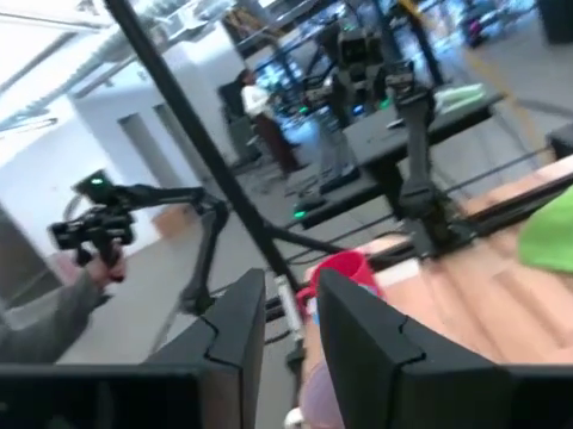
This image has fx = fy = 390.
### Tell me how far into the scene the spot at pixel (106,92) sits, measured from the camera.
4.59 m

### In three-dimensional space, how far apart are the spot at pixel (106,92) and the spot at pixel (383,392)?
5.26 m

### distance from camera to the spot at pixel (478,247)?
0.83 m

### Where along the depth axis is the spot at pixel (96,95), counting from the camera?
4.52 m

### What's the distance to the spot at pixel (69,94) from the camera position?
4.36 m

